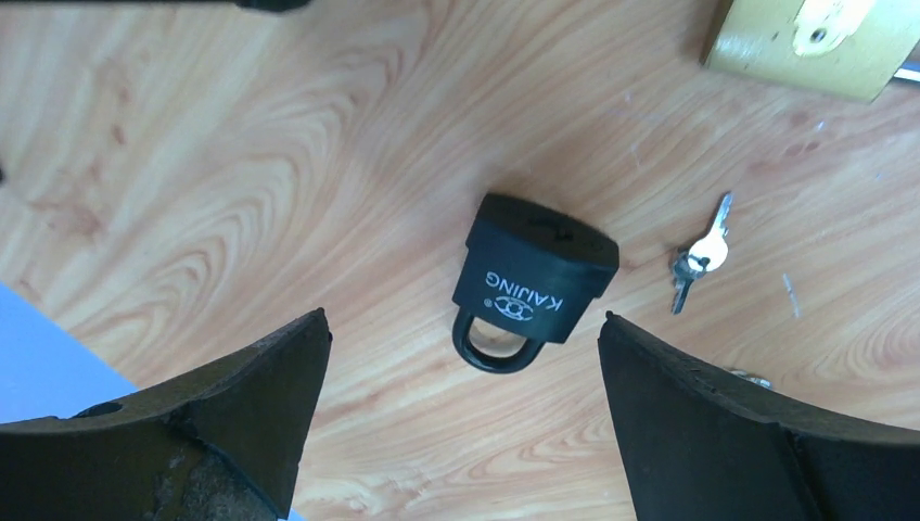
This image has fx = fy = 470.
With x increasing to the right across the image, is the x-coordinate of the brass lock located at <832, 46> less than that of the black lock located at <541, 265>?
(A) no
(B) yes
A
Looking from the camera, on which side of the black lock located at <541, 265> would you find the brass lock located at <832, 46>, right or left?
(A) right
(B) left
A
